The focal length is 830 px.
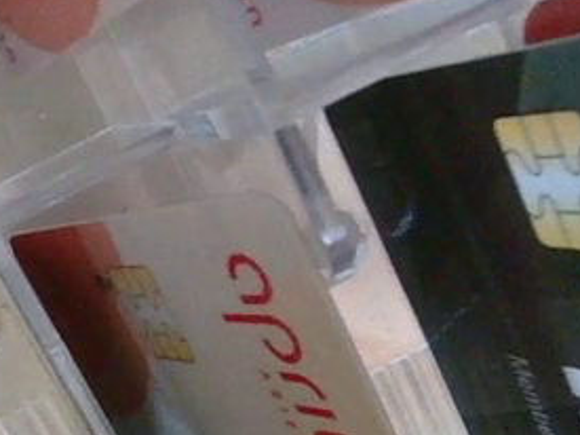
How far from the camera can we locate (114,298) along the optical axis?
0.288 feet

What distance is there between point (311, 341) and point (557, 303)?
0.02 m

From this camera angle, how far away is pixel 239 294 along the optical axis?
0.228ft

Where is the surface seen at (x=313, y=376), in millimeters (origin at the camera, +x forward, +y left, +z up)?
(68, -2, -13)

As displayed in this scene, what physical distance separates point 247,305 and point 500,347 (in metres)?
0.03

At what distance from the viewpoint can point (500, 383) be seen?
8.4 cm

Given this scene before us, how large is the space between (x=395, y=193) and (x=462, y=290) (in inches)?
0.43

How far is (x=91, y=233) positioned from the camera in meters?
0.08

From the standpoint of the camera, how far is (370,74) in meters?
0.07

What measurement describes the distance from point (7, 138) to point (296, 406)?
0.07 metres

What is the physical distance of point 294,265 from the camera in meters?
0.06

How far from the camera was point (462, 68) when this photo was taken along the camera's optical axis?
0.215ft

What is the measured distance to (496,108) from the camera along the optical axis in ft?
0.21

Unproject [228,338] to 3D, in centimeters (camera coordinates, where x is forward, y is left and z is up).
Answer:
(7.4, 0.6, -1.1)

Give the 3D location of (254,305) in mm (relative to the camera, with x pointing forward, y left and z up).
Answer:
(69, 3, -7)

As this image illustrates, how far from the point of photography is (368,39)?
2.69 inches
